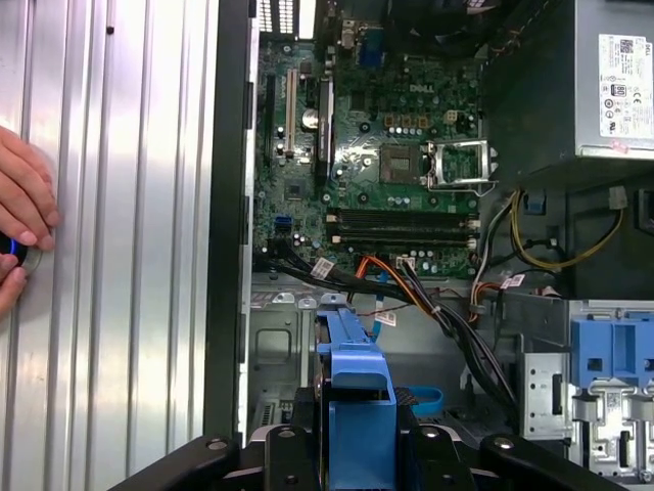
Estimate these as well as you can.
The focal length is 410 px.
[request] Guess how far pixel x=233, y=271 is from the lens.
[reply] 0.257 m
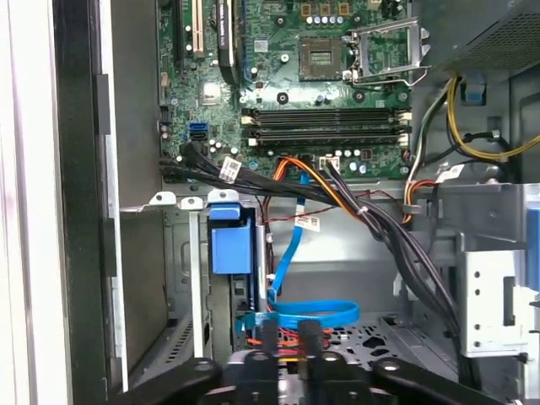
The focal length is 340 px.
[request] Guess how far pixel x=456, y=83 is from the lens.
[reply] 0.314 m
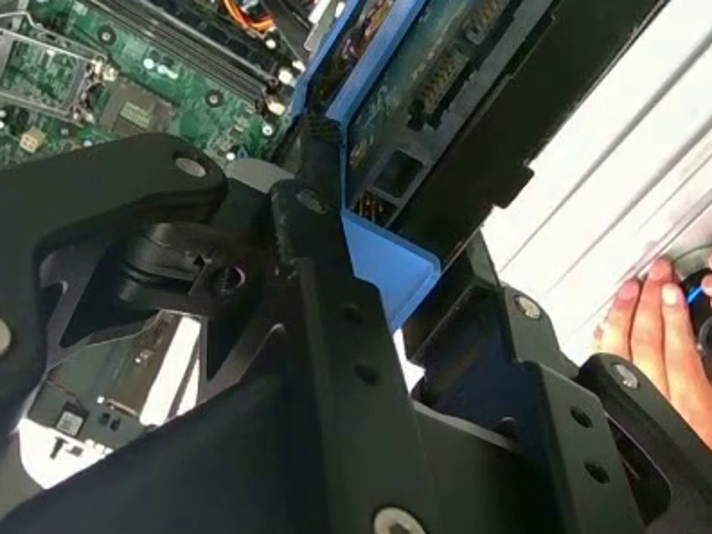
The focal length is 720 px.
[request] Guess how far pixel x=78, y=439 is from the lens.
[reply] 0.398 m
